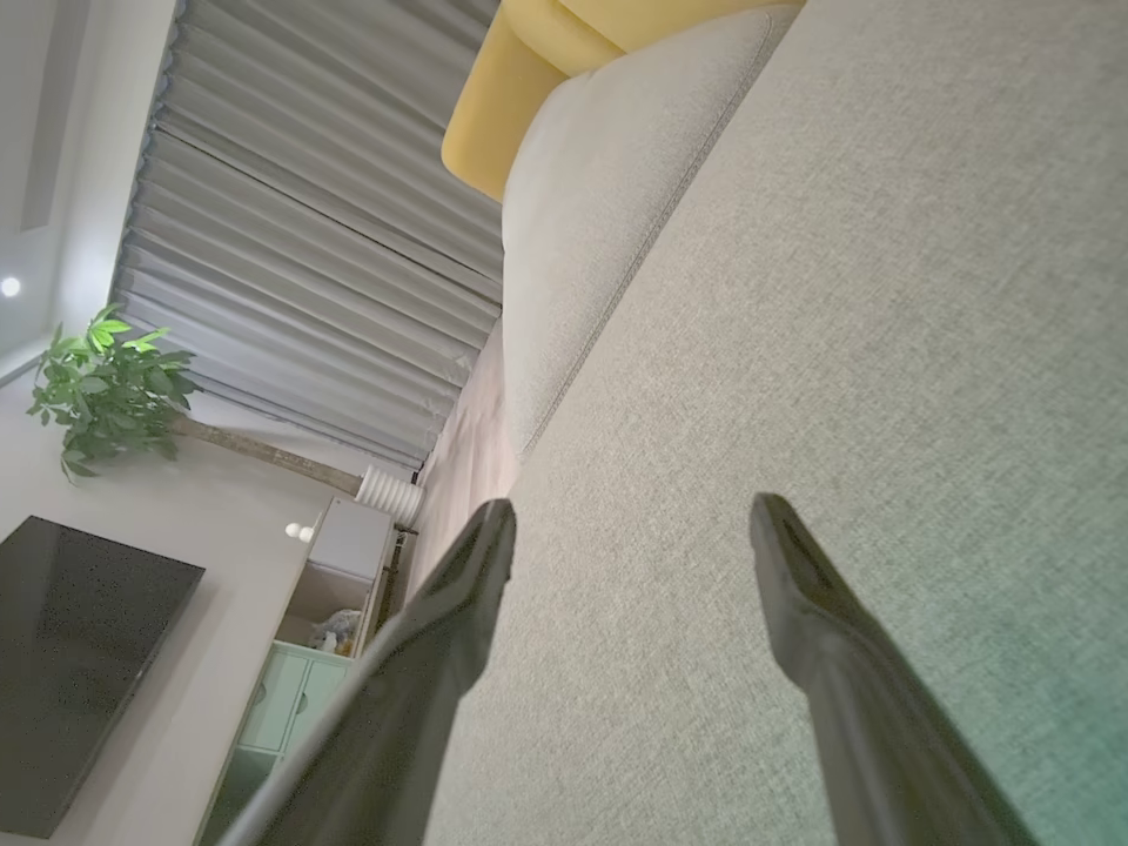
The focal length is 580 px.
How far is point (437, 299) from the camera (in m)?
3.704
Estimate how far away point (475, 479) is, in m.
2.547
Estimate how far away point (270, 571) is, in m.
2.983
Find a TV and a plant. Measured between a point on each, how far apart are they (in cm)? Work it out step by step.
TV: at (4, 685), depth ≈ 188.7 cm
Plant: at (113, 389), depth ≈ 276.5 cm
Gap in the image plane ≈ 119.6 cm
Depth gap = 276.5 − 188.7 = 87.8 cm
Straight-line distance = √(gap in the image plane² + depth gap²) = √(119.6² + 87.8²) = 148.4 cm
